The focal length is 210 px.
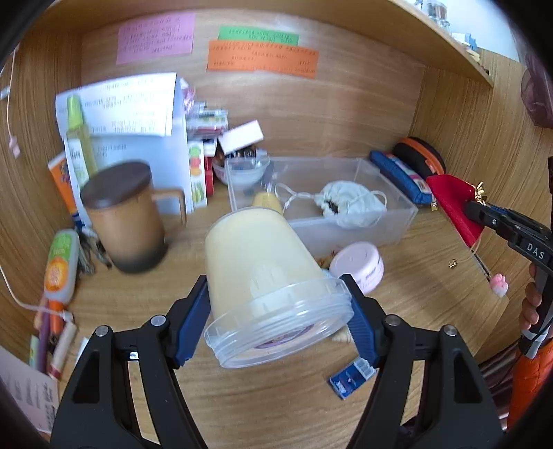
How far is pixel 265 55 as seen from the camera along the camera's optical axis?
0.30m

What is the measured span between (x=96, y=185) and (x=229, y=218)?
7.05 inches

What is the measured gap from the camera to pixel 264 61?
30.7 centimetres

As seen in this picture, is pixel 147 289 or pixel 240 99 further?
pixel 240 99

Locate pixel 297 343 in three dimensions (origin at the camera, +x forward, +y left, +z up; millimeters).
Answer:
(89, -10, -56)

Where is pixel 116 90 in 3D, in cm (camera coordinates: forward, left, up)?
(15.5, 18.3, 15.3)

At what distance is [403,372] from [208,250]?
98mm

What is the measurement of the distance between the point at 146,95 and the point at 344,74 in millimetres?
382

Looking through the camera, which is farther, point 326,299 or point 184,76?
point 184,76

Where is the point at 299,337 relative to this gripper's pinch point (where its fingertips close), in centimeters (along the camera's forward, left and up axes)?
(-4.4, -1.1, -1.7)

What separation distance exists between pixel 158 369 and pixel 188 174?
28.6cm

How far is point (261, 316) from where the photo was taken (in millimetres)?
65

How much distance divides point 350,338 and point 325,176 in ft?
0.92

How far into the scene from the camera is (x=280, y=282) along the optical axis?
0.08 m

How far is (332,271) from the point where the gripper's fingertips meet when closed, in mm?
119

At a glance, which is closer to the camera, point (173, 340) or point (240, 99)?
point (173, 340)

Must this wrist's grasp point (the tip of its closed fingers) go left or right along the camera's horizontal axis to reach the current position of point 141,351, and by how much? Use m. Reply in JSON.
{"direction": "left", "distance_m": 0.046}

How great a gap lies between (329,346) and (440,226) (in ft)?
1.28

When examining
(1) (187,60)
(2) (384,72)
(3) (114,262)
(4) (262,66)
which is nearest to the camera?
(3) (114,262)

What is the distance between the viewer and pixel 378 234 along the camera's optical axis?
280mm

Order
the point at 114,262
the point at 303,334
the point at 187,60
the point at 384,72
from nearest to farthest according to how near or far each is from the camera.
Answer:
the point at 303,334 < the point at 114,262 < the point at 187,60 < the point at 384,72

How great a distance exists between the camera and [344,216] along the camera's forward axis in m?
0.23

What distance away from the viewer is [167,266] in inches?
9.46

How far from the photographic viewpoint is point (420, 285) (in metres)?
0.25

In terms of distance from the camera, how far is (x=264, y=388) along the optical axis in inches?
5.88

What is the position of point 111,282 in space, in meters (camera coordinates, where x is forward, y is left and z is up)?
(0.202, 0.210, -0.075)

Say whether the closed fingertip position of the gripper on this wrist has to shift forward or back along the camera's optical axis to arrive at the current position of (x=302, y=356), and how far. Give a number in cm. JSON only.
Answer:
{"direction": "forward", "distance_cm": 4.7}
